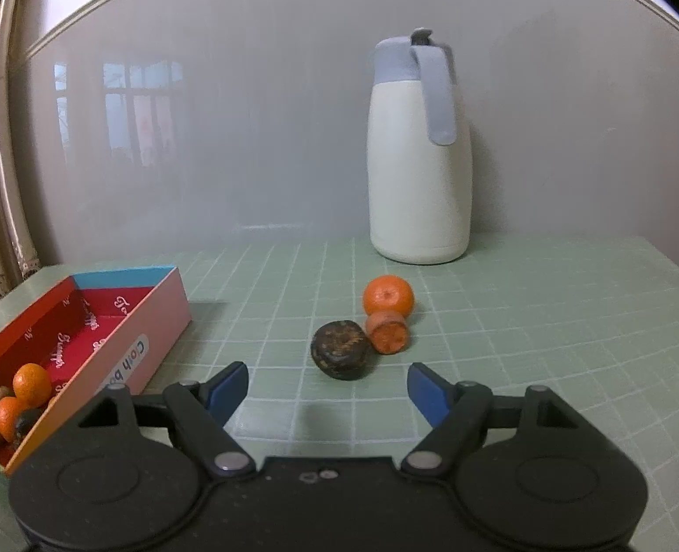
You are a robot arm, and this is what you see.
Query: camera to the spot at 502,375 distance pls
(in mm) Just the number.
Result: 197
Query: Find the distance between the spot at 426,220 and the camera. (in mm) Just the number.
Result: 336
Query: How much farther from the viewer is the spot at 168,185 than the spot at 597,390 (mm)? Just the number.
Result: 296
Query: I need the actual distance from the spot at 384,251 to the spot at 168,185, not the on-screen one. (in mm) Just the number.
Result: 359
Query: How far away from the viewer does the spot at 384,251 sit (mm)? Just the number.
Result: 376
